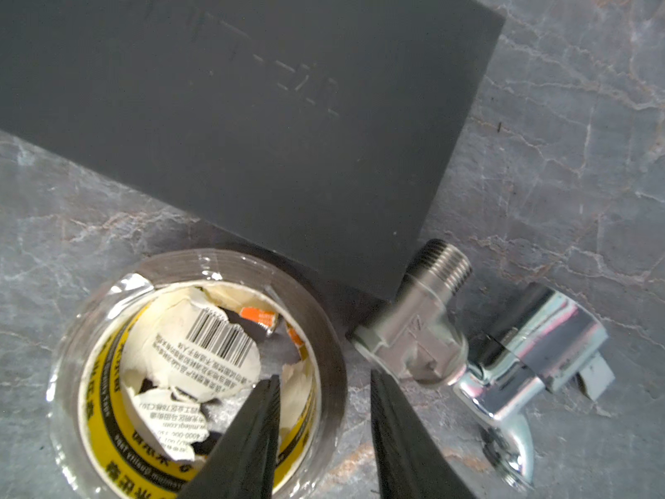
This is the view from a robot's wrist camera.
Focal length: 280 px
> Between the spot at pixel x=609, y=350 and the tape roll at x=191, y=379, what's the distance in cm? Format: JSON
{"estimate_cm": 19.3}
> Answer this for the image: the spot at pixel x=85, y=375 closer to the camera than the spot at pixel x=451, y=170? Format: JSON
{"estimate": true}
> Does the tape roll at x=191, y=379 sit beyond the 23 centimeters mark from the camera? Format: JSON
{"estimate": false}
